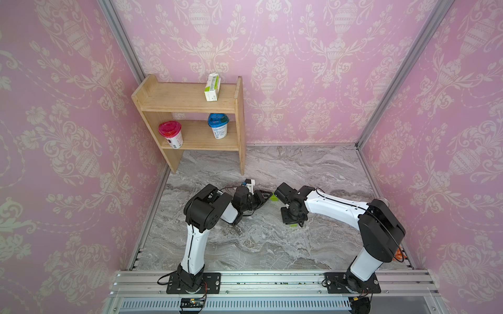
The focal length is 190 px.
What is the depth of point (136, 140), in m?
0.902
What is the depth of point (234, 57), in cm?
85.8
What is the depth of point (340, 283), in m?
0.746
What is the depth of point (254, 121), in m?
1.122
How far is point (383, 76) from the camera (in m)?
0.919
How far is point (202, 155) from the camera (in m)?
1.182
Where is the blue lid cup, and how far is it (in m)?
(218, 122), 0.889 m
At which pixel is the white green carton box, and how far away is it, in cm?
(211, 89), 76.3 cm
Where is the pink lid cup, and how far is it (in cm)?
(171, 130), 84.2 cm
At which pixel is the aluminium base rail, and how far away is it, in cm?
(269, 291), 74.3 cm
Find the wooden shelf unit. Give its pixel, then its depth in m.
(179, 117), 1.106 m
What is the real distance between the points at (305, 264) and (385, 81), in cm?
92.6
